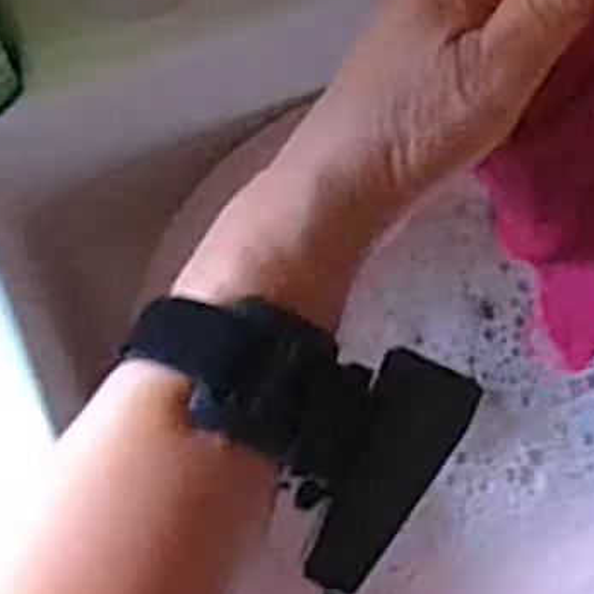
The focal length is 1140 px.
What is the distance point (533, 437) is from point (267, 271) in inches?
13.78

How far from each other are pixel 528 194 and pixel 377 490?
147 mm

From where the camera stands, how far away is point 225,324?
11.65 inches

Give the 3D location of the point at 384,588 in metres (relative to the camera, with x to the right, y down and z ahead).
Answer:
(0.044, 0.145, 0.581)

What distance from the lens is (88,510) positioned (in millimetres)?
272

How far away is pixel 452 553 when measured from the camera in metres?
0.591

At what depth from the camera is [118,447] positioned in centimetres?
28.0

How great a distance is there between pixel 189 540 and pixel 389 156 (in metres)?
0.116

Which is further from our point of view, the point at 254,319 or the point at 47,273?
the point at 47,273

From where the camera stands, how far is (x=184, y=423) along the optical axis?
0.287 meters

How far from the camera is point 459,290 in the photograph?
2.081 ft

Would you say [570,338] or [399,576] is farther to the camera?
[399,576]

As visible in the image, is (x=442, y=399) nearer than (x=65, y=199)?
Yes

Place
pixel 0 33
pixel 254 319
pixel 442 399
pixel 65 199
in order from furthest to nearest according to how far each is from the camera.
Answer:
pixel 65 199, pixel 0 33, pixel 442 399, pixel 254 319

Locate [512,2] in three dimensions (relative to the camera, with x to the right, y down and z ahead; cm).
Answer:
(6.2, -8.4, 32.1)

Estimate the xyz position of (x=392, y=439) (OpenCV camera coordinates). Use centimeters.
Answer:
(2.8, 4.1, 33.0)

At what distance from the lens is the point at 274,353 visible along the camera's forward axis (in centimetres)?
29.4

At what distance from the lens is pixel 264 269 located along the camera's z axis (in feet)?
0.996

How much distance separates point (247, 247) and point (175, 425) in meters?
0.052

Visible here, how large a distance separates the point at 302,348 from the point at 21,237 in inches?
12.36

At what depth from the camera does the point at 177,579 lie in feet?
0.908

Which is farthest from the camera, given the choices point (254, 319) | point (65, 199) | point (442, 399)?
point (65, 199)

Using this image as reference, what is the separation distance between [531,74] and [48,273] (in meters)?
0.330
